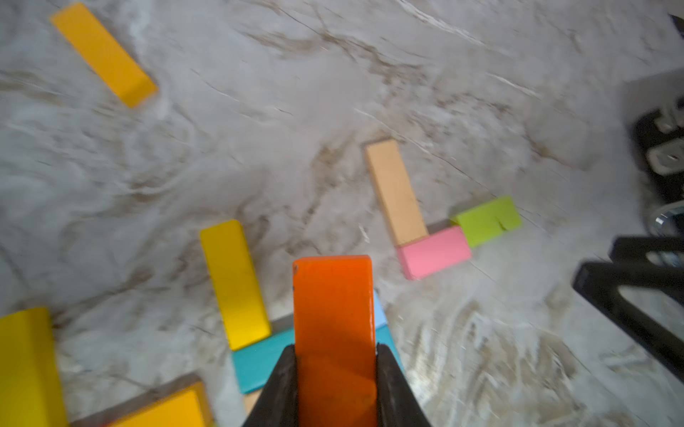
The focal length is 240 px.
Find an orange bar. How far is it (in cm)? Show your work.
Position in the image: (333, 280)
Edge pixels: (295, 343), (374, 341)
Apparent span = sqrt((374 - 295)^2 + (343 - 341)^2) = 79 px
Actual span: about 2.7 cm
Depth = focal length * actual span / apparent span = 240 * 2.7 / 79 = 8.2 cm
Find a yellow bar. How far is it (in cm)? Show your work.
Position in the image: (74, 21)
Edge pixels: (89, 65), (116, 42)
Apparent span = sqrt((116 - 89)^2 + (65 - 42)^2) = 35 px
Actual span: about 2.9 cm
Depth = focal length * actual span / apparent span = 240 * 2.9 / 35 = 19.9 cm
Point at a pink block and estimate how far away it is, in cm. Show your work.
Position in the image: (442, 249)
Edge pixels: (402, 265), (466, 241)
Apparent span = sqrt((466 - 402)^2 + (265 - 241)^2) = 68 px
Actual span: about 6.3 cm
Depth = focal length * actual span / apparent span = 240 * 6.3 / 68 = 22.2 cm
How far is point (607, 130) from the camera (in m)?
0.274
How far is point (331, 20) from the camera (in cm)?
25.4
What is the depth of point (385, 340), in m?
0.193
